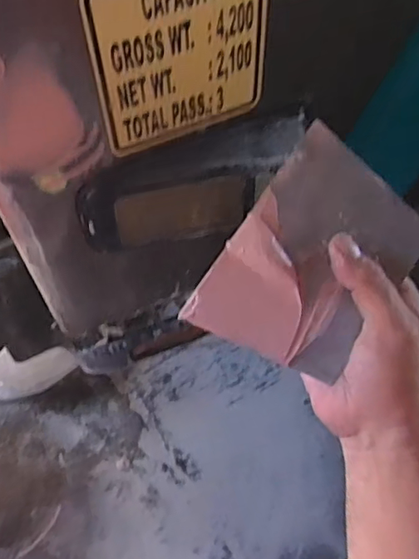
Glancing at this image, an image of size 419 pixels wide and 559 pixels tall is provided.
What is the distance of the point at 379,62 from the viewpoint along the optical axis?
19.65 inches

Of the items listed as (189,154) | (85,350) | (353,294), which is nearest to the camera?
(353,294)

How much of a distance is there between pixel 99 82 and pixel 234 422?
0.778m

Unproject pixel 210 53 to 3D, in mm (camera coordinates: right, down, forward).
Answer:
(1, -157, 389)

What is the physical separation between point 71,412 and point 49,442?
0.069 m

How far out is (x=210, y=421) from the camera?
3.380 ft

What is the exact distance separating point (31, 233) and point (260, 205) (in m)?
0.200

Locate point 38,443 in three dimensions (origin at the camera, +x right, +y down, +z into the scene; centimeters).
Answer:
(-31.7, 30.4, 100.8)

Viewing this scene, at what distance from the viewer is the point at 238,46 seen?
1.299ft

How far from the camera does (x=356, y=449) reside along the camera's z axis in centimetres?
34.8

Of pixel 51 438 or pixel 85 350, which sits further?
pixel 51 438

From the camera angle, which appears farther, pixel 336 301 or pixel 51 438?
pixel 51 438

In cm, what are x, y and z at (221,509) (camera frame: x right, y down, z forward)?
(2.0, 39.7, 94.6)

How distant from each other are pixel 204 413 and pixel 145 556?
0.268 metres

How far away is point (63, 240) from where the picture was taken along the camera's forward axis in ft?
1.505

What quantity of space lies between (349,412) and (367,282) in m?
0.083

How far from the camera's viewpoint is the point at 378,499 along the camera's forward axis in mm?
334

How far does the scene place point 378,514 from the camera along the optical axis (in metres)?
0.334

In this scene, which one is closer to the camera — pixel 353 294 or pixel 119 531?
pixel 353 294

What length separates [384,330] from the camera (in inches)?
12.19

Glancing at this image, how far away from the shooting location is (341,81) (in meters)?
0.521

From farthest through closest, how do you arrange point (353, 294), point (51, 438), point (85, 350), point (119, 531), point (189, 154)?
point (51, 438) → point (119, 531) → point (85, 350) → point (189, 154) → point (353, 294)

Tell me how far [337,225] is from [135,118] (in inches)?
6.51
